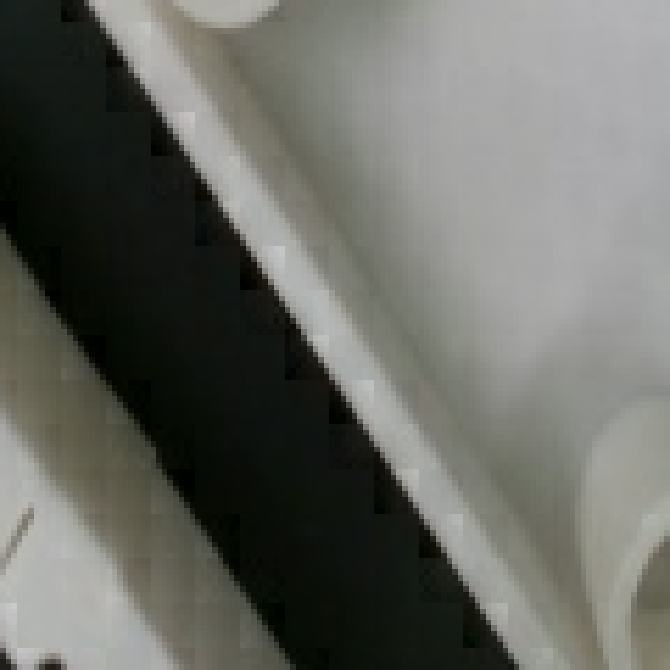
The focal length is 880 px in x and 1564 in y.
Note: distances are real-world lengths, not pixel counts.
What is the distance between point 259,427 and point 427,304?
0.04 m

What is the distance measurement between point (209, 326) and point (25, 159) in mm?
40

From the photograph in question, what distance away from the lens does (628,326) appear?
17.5 centimetres

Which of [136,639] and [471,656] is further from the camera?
[471,656]

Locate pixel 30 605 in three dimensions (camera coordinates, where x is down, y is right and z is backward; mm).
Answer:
(27, -54, -163)

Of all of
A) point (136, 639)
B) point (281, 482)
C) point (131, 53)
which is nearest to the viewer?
point (131, 53)

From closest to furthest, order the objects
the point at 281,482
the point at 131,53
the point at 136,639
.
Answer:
the point at 131,53 → the point at 136,639 → the point at 281,482

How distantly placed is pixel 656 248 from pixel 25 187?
0.12m

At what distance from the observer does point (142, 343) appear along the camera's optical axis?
0.18 metres

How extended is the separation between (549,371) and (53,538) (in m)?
0.10

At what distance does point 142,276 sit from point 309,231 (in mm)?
41

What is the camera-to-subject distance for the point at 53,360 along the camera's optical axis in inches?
6.85

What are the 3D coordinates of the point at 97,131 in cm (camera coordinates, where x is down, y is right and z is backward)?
(-2.2, -4.6, -17.3)

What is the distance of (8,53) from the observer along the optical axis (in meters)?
0.17

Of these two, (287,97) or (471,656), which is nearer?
(287,97)

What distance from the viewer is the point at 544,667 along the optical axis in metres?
0.16

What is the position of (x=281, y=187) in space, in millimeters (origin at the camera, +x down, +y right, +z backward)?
(-15, -9, -154)

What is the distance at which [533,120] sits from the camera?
0.17 m

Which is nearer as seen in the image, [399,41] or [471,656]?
[399,41]

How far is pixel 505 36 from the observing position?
0.543 feet

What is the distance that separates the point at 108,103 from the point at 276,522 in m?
0.06

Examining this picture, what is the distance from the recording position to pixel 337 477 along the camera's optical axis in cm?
18.4

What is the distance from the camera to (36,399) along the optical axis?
0.17 metres
